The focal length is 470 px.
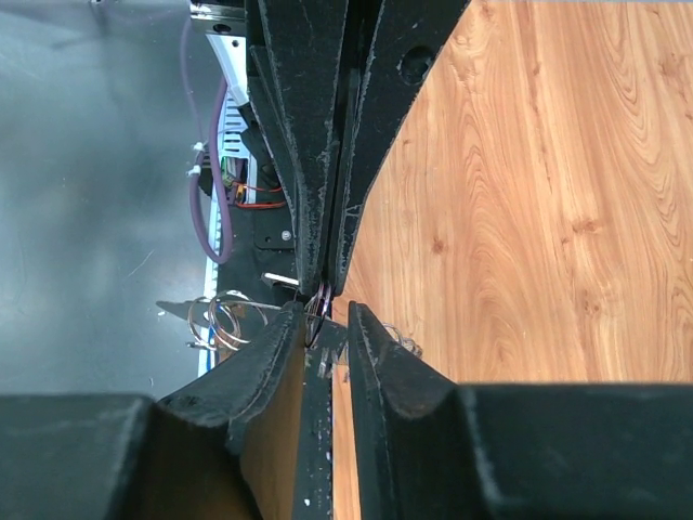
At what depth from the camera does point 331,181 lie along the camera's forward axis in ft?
0.41

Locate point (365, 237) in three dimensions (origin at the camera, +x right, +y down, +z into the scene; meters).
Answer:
(0.020, -0.024, 0.506)

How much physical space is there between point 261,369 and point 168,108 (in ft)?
1.74

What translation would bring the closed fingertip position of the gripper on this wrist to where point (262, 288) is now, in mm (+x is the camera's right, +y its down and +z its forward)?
(-75, 13, 330)

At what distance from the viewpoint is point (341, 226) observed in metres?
0.13

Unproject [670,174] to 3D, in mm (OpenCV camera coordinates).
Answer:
(377, -99, 549)

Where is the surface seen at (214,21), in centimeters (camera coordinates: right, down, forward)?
(-4.2, -7.6, 14.6)

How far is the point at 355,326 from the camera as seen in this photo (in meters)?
0.12

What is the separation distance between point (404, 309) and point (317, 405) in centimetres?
13.0

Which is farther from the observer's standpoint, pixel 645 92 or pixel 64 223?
pixel 645 92

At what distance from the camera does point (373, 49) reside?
0.333 feet

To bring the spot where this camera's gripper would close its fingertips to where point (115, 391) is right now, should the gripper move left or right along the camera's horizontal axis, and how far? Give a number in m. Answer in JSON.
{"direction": "left", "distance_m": 0.213}

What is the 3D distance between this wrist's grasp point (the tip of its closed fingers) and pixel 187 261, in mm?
370

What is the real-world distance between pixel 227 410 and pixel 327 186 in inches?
2.87

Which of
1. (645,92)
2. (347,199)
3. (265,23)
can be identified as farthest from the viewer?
(645,92)

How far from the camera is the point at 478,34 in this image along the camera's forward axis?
1.956ft

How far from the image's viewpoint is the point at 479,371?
0.47 metres

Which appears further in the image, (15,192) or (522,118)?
(522,118)

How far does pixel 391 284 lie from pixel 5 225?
0.42 m

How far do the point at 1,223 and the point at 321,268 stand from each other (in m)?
0.50

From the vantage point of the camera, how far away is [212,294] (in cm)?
47.5

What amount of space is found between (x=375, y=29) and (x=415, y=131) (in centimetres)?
46.7

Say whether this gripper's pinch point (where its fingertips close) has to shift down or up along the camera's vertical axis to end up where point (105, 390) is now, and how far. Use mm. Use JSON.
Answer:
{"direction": "down", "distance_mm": 110}

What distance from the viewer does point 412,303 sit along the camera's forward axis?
19.20 inches

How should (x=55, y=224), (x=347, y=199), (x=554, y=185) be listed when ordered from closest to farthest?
1. (x=347, y=199)
2. (x=55, y=224)
3. (x=554, y=185)

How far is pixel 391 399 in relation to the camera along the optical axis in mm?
72

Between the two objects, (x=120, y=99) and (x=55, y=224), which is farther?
(x=120, y=99)
